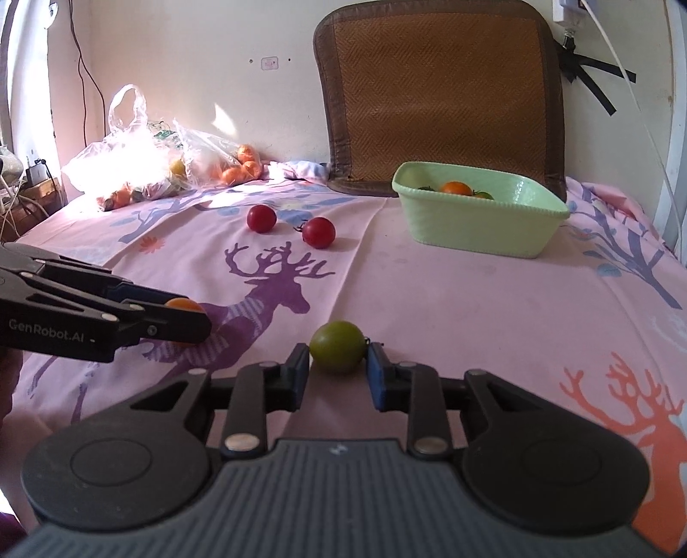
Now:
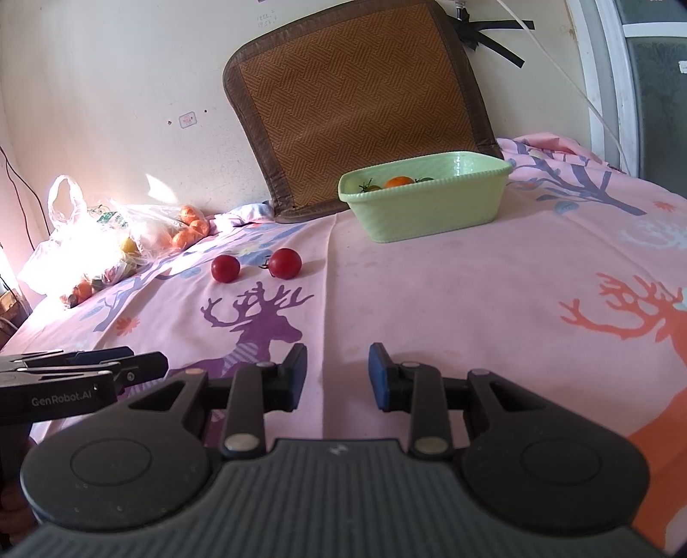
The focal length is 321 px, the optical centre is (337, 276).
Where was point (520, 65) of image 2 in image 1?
[611, 112]
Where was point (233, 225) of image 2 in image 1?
[285, 177]
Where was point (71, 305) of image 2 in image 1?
[105, 208]
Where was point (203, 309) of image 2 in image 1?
[227, 252]
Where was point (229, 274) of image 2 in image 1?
[263, 226]
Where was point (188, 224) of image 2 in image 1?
[242, 163]
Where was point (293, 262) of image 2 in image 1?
[327, 234]
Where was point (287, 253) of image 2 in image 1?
[323, 224]
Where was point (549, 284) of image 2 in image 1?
[562, 345]
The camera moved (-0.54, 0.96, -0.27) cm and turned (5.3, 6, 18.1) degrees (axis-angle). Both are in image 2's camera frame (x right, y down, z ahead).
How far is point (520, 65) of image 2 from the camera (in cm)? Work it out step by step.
Same point in image 1: (611, 112)
Lens distortion: too large to triangulate
Estimated depth ~ 38.8 cm
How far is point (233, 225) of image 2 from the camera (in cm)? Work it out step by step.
Same point in image 1: (285, 177)
Lens distortion: small
With the camera's turn undone = (285, 177) rotated by (-5.3, -6, -18.1) degrees = (228, 232)
Shift in y = 232 - 225 = 7 px, too small to triangulate
Estimated depth ~ 52.7 cm
